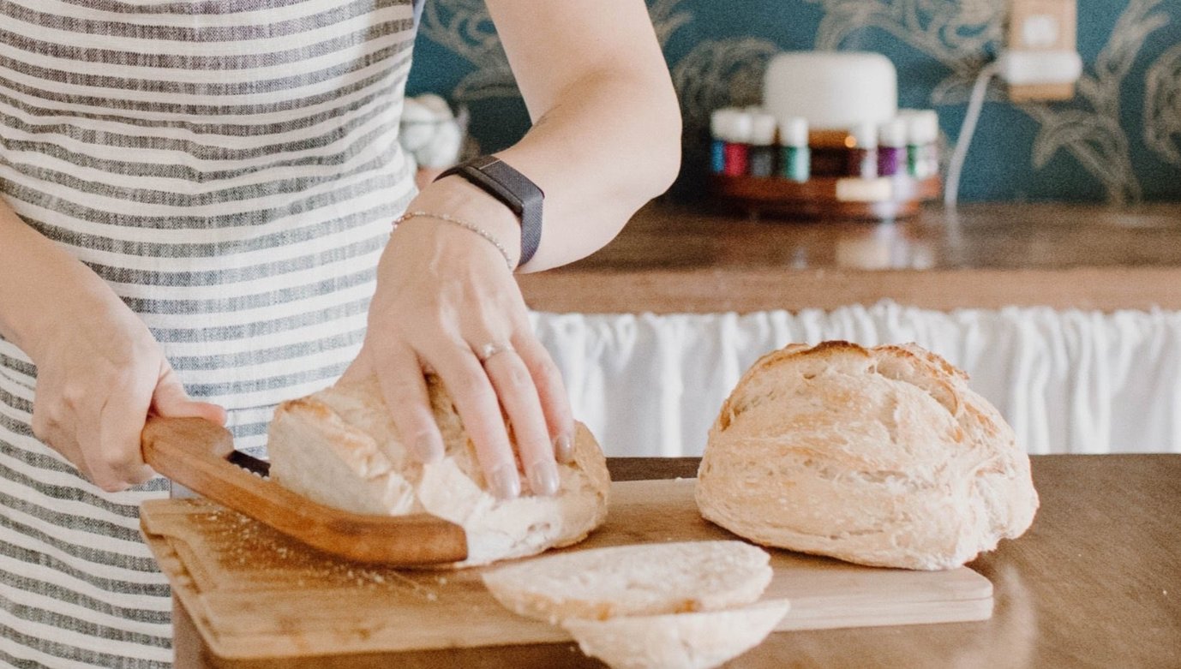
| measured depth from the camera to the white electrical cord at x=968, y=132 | 2.49m |
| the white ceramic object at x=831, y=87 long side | 0.15m |
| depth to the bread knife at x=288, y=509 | 1.19m |
